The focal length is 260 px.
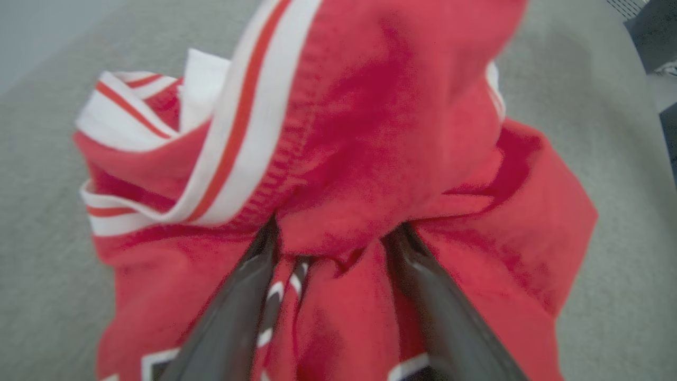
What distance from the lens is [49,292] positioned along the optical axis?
96mm

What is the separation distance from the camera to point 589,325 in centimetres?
10.7

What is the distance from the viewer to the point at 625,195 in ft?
0.452

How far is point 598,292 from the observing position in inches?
4.46

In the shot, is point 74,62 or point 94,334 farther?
point 74,62

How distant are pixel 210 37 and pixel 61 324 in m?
0.161

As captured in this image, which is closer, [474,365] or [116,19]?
[474,365]

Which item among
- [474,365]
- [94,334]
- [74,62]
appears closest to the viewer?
[474,365]

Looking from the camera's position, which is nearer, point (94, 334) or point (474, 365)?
point (474, 365)

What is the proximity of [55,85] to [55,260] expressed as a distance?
10.9 centimetres

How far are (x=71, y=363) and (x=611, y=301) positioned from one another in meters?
0.223

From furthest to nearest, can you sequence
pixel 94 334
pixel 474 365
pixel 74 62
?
pixel 74 62
pixel 94 334
pixel 474 365

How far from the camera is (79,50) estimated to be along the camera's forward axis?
157 mm

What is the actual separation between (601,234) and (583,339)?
0.055 m

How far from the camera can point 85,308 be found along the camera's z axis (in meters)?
0.094

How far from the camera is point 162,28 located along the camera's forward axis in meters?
0.165

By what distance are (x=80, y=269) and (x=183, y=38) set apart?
13.9 centimetres

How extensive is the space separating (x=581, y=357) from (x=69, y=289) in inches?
8.18

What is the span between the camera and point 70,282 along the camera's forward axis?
3.86 inches

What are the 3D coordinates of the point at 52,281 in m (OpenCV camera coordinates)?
(-0.113, 0.039, 0.098)

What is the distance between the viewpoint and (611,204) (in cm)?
13.5

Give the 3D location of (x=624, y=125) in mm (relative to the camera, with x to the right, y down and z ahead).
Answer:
(193, -40, 164)

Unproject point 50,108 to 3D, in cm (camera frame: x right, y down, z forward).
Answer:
(-15.7, -4.2, 13.5)
